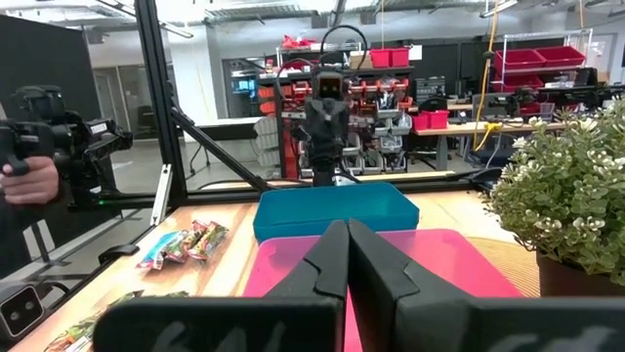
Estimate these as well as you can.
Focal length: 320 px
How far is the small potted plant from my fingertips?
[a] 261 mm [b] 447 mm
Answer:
a
